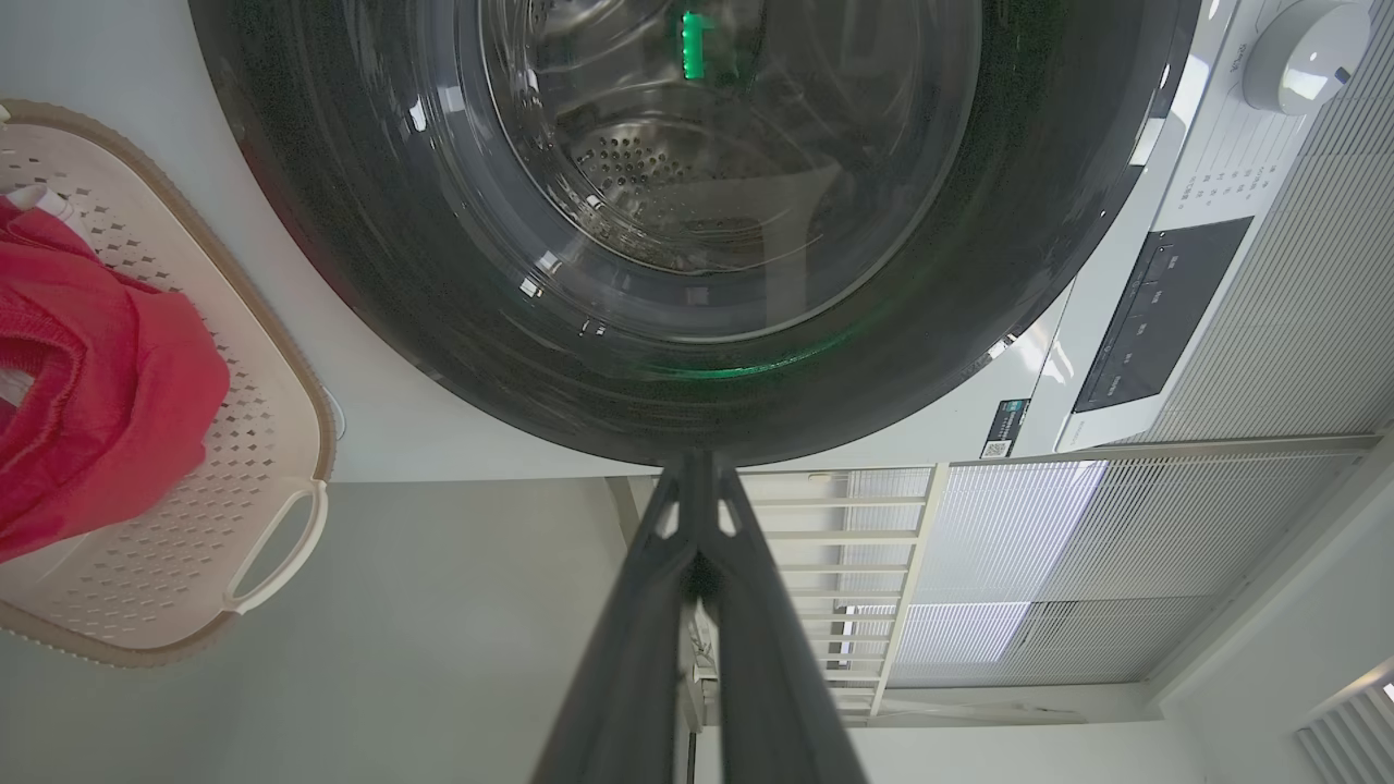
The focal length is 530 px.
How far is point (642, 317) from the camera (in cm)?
39.7
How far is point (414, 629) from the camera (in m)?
0.802
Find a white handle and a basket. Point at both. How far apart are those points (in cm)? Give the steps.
White handle: at (307, 486), depth ≈ 43.0 cm
Basket: at (123, 595), depth ≈ 34.9 cm
Gap in the image plane ≈ 10.5 cm
Depth gap = 43.0 - 34.9 = 8.1 cm
Distance = sqrt(gap in the image plane^2 + depth gap^2) = sqrt(10.5^2 + 8.1^2) = 13.3 cm
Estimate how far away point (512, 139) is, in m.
0.332
